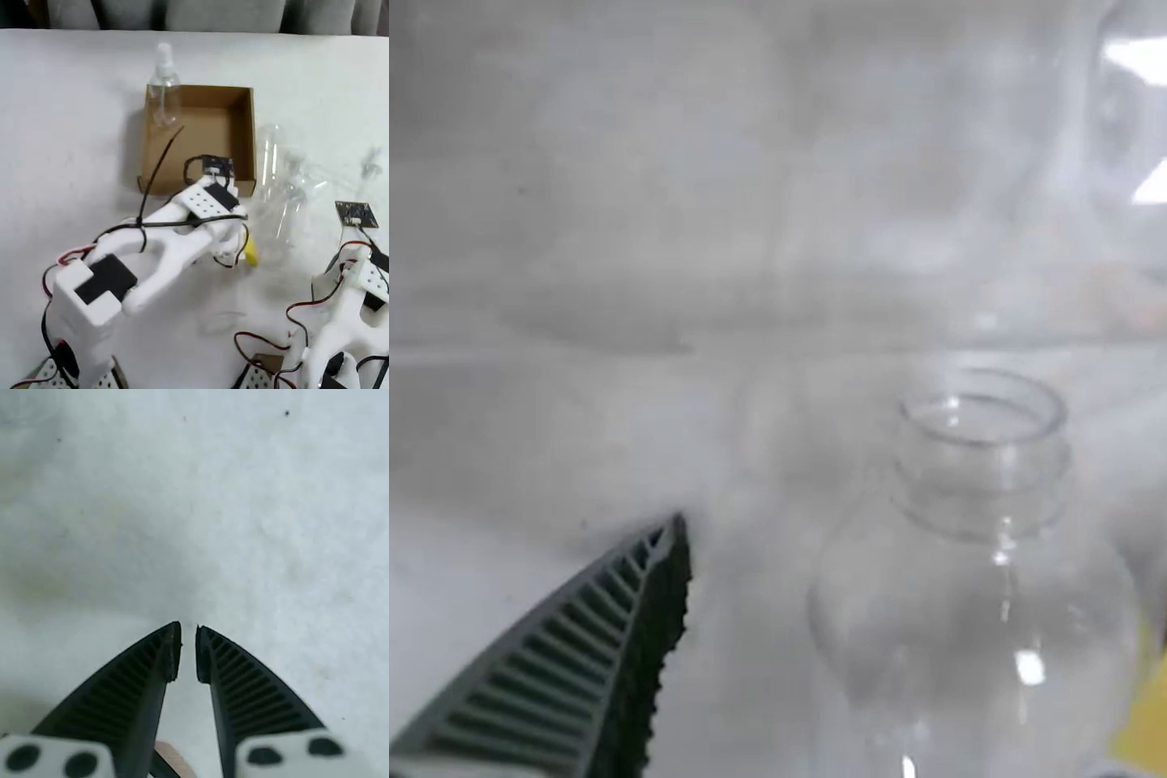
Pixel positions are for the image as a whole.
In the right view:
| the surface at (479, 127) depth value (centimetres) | 9.1 |
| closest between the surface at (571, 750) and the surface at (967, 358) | surface at (571, 750) |
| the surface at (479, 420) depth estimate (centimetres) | 11.1 |
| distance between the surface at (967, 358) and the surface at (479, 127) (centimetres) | 7.1 |
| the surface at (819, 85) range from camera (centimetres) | 8.9 |
